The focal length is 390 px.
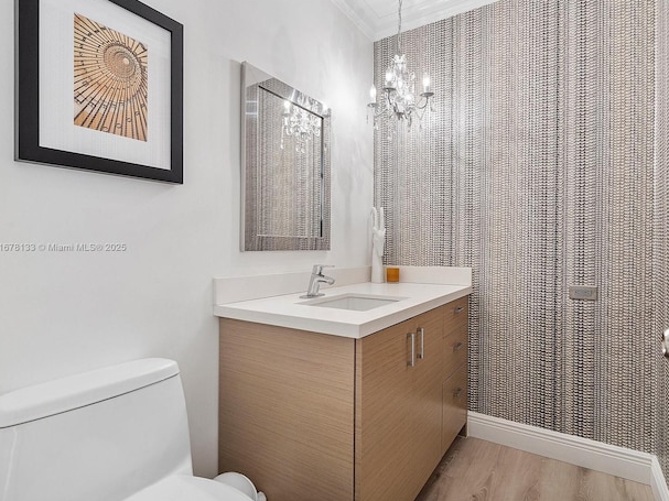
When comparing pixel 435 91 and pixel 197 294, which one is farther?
pixel 435 91

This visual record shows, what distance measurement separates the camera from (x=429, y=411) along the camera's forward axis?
66.6 inches

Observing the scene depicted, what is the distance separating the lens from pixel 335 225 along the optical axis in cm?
226

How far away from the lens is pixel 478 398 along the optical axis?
226 centimetres

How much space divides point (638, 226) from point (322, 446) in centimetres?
176

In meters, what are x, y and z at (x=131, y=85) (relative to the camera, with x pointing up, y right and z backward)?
(0.52, -0.63, -1.22)

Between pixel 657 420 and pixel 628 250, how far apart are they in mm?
791

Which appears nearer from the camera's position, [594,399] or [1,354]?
[1,354]

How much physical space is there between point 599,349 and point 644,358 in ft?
0.59

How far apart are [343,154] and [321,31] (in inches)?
26.2

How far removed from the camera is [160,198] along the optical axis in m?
1.31

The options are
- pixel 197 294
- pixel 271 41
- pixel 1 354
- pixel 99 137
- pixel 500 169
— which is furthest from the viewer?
pixel 500 169

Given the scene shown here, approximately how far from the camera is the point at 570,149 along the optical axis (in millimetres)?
2007

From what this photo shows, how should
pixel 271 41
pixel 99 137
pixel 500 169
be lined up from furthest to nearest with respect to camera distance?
pixel 500 169 → pixel 271 41 → pixel 99 137

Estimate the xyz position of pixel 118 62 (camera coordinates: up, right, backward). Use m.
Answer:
(0.57, -0.65, -1.18)

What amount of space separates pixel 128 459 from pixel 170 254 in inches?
24.4

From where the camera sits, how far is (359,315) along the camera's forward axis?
1270 millimetres

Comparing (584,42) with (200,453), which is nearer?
(200,453)

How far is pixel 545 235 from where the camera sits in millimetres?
2068

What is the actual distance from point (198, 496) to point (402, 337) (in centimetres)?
80

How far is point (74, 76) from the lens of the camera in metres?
1.07

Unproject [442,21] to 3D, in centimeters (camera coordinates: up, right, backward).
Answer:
(140, 66, -238)

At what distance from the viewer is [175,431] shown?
3.88 ft
